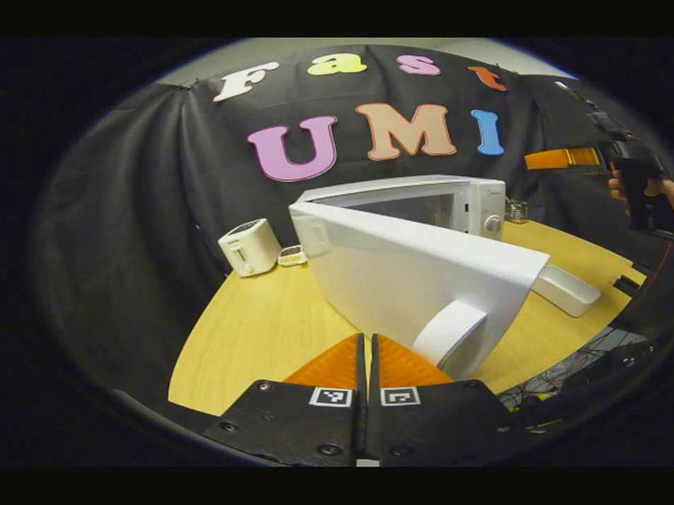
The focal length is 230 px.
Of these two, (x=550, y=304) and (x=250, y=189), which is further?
(x=250, y=189)

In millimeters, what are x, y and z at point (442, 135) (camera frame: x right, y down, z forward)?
(375, -506, 661)

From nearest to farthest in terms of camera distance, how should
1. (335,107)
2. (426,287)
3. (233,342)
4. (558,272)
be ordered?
(426,287) < (558,272) < (233,342) < (335,107)

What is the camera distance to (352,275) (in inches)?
9.44

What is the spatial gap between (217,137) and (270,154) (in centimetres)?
23.1

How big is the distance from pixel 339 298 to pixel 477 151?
0.822 meters

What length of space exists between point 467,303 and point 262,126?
0.814 meters

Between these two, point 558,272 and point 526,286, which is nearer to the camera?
point 526,286

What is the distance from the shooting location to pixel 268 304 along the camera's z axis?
470mm

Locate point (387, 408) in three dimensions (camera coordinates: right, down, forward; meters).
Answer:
(0.016, 0.064, 0.061)

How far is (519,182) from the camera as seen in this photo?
2.172 ft

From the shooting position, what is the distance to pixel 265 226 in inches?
26.74

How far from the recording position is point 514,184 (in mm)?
671

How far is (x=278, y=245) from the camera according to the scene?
75.6 centimetres

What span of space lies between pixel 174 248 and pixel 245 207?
0.311 meters

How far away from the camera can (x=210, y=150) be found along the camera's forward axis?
0.630 meters

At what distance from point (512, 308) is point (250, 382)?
1.103 feet

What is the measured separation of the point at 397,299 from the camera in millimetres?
178

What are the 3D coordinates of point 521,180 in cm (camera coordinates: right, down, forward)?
(75.9, -35.8, 65.5)

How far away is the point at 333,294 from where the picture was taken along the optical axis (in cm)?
35.1

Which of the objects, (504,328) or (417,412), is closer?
(417,412)

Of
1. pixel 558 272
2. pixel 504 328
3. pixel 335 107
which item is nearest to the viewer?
pixel 504 328

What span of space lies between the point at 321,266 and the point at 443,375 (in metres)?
0.254
